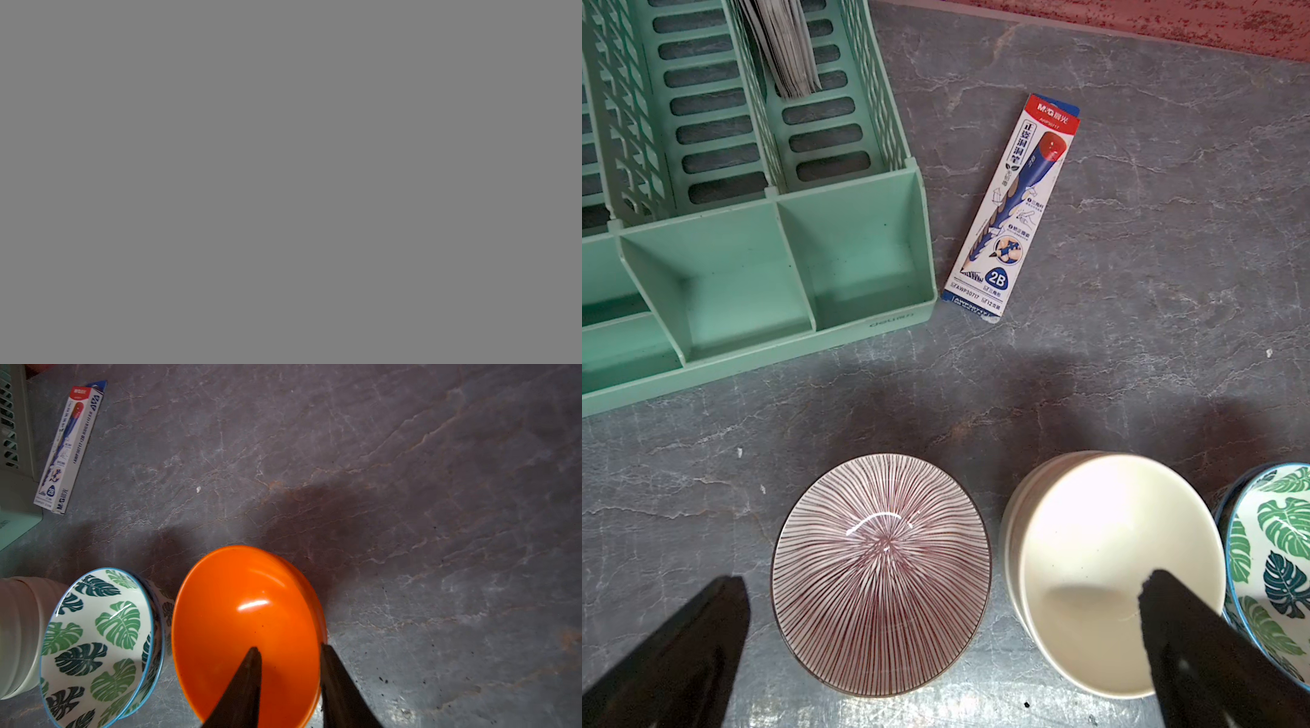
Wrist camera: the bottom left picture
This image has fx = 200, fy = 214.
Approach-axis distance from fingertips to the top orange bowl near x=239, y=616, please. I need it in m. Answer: Around 0.063 metres to go.
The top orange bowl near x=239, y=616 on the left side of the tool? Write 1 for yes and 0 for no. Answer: 1
